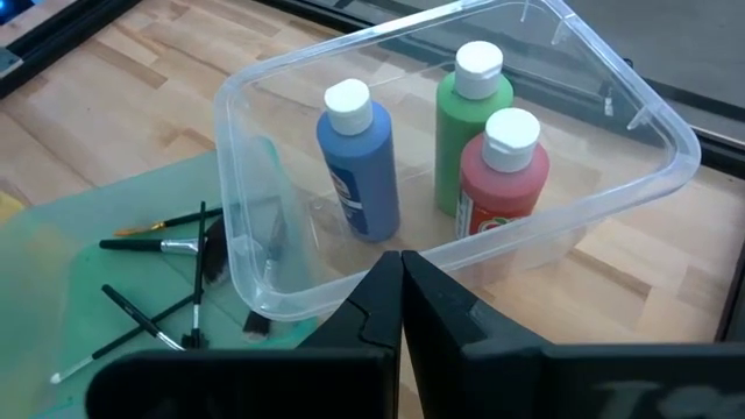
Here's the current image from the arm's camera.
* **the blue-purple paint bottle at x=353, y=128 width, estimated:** 47 millimetres
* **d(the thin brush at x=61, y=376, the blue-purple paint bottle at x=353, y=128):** 339 millimetres
